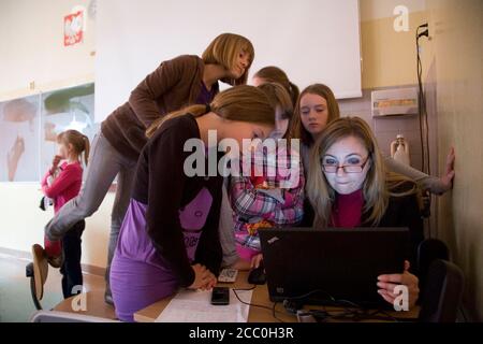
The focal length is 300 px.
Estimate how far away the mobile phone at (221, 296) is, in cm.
76.0
